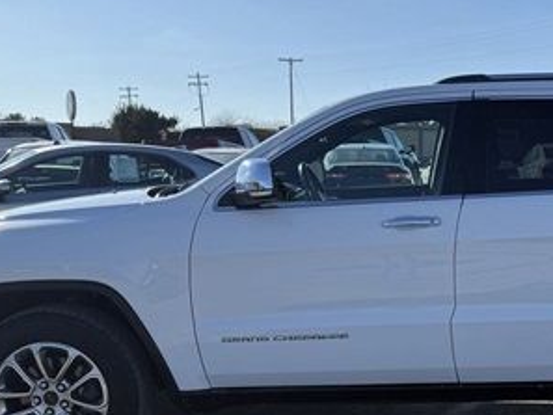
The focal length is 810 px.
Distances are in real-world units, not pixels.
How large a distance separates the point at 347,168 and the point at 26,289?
161 centimetres

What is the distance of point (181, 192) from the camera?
158 inches

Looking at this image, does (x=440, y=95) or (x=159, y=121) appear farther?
(x=159, y=121)

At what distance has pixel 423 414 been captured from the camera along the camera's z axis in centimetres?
469

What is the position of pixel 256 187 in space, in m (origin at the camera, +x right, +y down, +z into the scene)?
(-0.08, -0.09, 3.62)

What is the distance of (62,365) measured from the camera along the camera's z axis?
13.1 ft

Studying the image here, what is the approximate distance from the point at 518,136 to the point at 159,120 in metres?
50.4

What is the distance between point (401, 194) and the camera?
3.77 m

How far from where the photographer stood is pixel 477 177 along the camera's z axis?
370 cm

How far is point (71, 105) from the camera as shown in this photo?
28.4 metres

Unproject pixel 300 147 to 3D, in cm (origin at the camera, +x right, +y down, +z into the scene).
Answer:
(12, -28, 389)

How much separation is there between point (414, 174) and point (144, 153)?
217 inches

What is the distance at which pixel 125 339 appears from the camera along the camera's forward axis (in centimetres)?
394

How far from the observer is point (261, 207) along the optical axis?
3.81 m

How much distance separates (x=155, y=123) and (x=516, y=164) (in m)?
50.1

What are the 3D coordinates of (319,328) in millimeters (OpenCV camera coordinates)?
(197, 556, 3703)

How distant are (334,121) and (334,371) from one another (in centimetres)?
118

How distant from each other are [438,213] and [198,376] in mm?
1361

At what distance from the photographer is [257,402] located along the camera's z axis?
3852 mm
